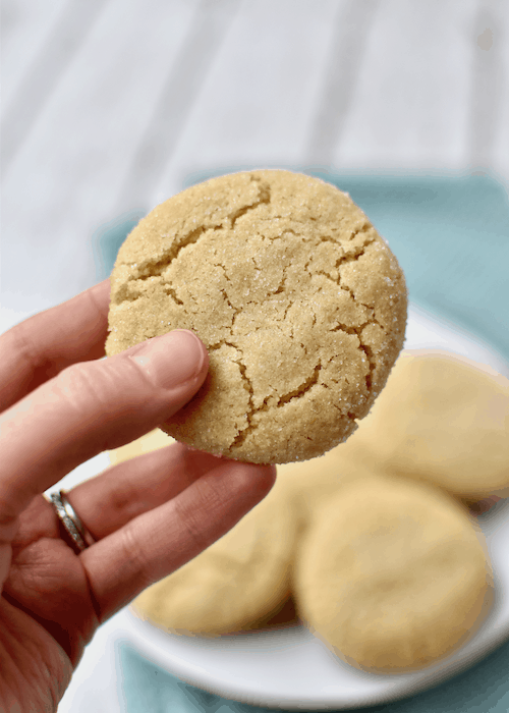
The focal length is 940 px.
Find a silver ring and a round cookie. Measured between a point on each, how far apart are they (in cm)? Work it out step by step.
Silver ring: pixel (71, 522), depth ≈ 26.9 cm
Round cookie: pixel (265, 311), depth ≈ 21.7 cm
Difference in the image plane ≈ 7.9 cm
Depth difference = 26.9 - 21.7 = 5.2 cm
Distance = √(difference in the image plane² + depth difference²) = √(7.9² + 5.2²) = 9.5 cm
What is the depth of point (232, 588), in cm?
28.1
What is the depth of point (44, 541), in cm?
25.9
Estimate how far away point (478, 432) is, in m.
0.300
